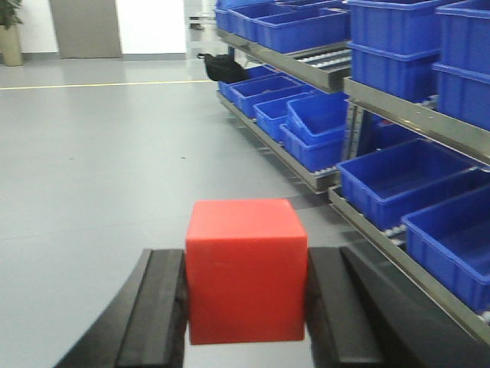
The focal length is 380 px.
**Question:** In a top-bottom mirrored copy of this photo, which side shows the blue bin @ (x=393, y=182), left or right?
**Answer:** right

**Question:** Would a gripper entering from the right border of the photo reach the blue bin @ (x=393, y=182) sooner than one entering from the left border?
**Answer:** yes

